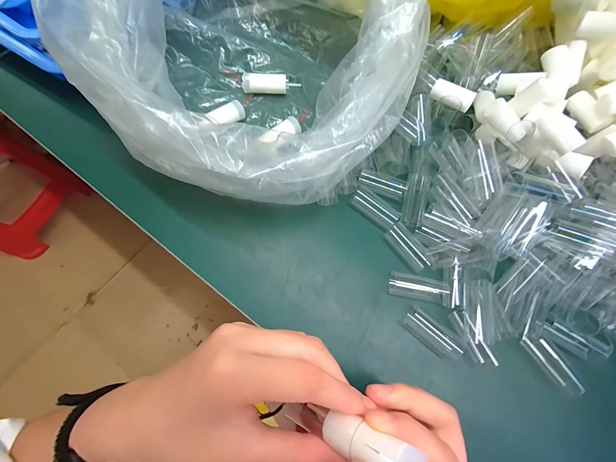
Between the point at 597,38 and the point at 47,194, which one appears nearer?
the point at 597,38

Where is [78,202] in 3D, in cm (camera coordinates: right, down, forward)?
(-78.7, -9.6, 100.7)

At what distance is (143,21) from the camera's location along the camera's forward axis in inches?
10.73

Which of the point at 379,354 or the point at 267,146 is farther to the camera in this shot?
the point at 379,354

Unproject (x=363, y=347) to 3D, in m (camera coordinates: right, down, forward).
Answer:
(0.049, 0.102, 0.257)

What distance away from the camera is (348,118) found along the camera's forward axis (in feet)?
0.754

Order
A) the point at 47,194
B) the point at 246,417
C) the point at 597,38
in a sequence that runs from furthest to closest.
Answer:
1. the point at 47,194
2. the point at 597,38
3. the point at 246,417

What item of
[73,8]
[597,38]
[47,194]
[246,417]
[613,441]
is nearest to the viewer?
[246,417]

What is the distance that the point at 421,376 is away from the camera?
0.252 metres

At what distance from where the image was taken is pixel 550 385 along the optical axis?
0.826 feet

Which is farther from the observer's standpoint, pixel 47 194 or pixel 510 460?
pixel 47 194

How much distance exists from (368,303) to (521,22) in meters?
0.382

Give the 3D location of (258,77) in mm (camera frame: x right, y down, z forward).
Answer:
(-55, -170, 325)

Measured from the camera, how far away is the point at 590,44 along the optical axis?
0.964 ft

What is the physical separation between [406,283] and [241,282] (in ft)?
0.508

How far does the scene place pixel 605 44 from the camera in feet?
0.944

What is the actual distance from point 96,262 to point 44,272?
161 mm

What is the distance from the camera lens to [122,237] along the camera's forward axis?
3.434ft

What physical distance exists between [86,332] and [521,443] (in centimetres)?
117.1

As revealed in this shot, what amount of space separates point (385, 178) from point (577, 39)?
23.2 cm

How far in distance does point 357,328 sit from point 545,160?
235mm

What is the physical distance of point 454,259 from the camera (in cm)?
26.9

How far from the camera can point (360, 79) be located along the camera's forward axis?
23.8cm
